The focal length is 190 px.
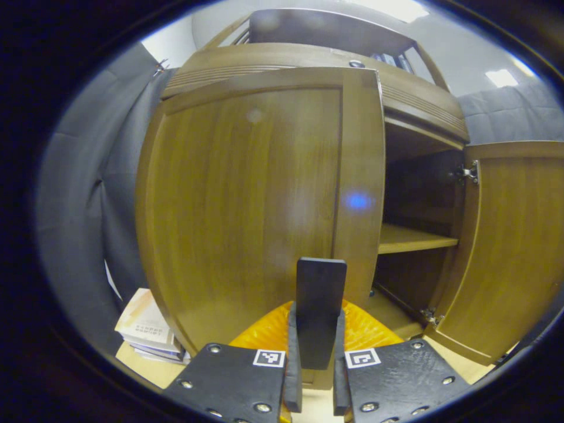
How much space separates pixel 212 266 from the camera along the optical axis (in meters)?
0.17

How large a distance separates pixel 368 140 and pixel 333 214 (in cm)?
7.3

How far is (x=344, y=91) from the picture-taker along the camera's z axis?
0.13 metres

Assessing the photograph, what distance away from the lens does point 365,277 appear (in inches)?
5.56

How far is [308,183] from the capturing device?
0.14 meters

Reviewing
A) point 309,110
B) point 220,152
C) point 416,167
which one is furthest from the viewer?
point 416,167

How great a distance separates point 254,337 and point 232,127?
18.4cm

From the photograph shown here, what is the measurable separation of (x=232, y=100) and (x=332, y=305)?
22.0 cm

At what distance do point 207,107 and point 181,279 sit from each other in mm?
212

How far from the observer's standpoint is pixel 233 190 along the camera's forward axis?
0.15m

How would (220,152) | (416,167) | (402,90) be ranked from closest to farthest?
(220,152) → (402,90) → (416,167)

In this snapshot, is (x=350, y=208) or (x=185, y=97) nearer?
(x=350, y=208)

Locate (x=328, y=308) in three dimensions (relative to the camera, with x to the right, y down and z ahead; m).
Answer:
(0.030, 0.078, 0.113)

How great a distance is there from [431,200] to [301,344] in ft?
1.47

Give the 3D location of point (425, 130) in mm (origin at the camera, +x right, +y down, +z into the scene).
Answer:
(243, -167, 229)

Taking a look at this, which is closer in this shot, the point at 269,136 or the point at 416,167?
the point at 269,136

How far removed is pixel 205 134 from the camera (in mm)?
161

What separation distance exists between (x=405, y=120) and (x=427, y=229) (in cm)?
30.9

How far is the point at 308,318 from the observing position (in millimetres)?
117

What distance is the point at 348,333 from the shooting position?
0.08 metres

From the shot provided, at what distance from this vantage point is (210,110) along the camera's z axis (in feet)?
0.52

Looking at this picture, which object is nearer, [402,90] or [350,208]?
[350,208]

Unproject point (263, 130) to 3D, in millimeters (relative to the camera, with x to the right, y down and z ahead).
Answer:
(-18, -78, 145)
